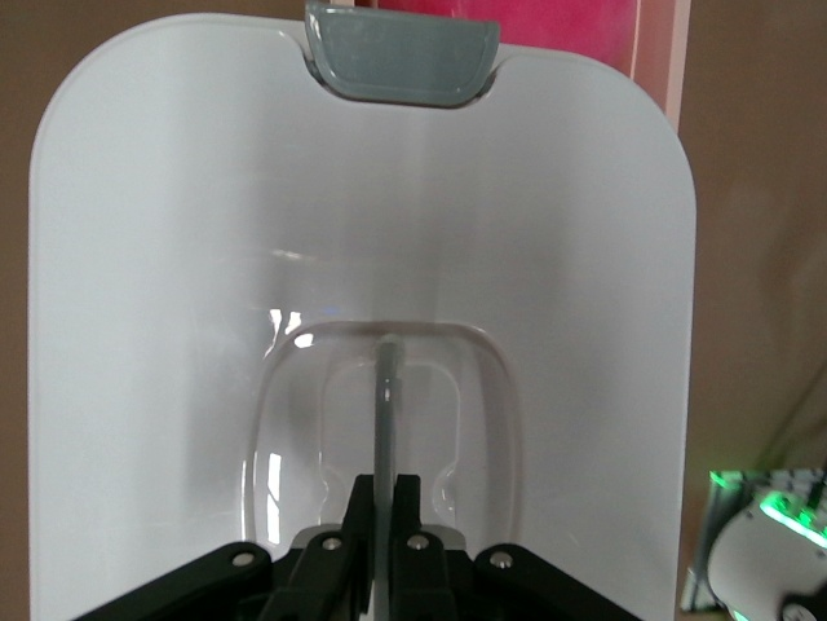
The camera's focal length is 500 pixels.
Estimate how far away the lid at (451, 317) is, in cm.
18.0
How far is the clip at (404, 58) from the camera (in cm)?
16.7
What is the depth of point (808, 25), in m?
0.520
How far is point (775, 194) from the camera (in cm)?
55.5
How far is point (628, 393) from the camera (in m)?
0.200
